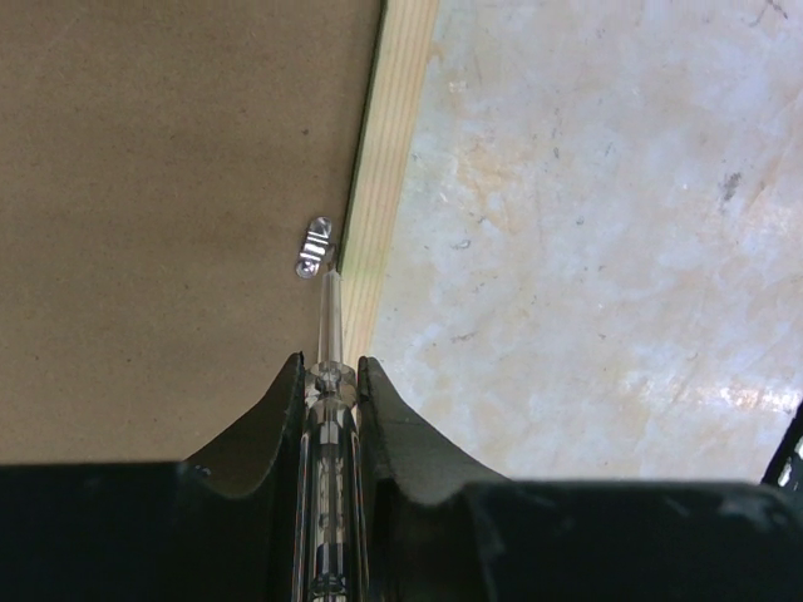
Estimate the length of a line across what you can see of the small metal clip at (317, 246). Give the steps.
Actual size: about 2.3 cm
Opposite edges: (307, 278), (327, 218)
Size in pixels = sqrt((327 - 307)^2 + (278 - 218)^2) = 63 px
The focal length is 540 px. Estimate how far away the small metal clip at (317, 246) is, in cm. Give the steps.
Depth = focal length * actual size / size in pixels = 540 * 2.3 / 63 = 19.7 cm
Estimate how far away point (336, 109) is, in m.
0.18
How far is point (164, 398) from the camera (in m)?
0.21
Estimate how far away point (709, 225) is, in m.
0.21
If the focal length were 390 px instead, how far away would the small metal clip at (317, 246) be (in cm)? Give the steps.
Depth = focal length * actual size / size in pixels = 390 * 2.3 / 63 = 14.2 cm
